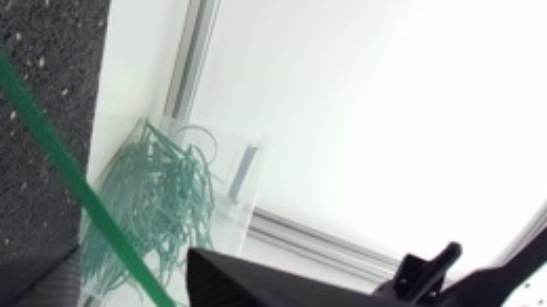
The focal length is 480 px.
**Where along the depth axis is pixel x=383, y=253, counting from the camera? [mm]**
960

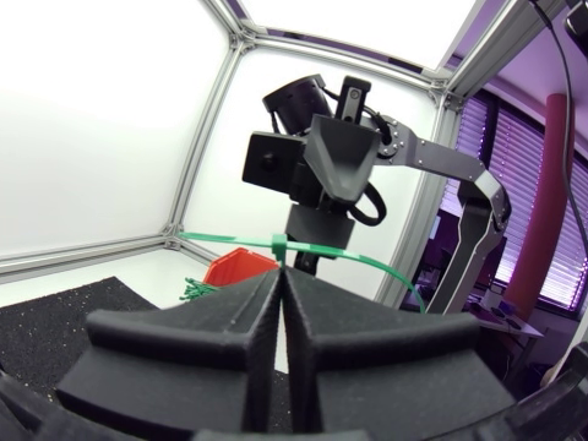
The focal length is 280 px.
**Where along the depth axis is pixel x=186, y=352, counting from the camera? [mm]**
38

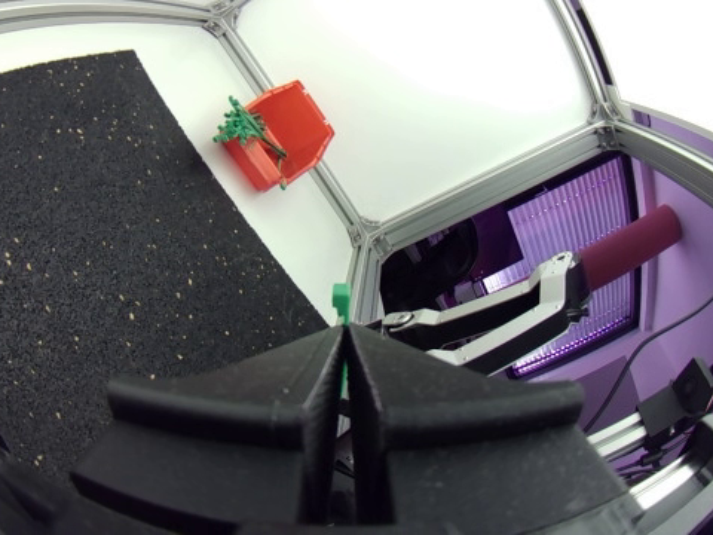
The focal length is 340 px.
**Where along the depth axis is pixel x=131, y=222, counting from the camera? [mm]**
292

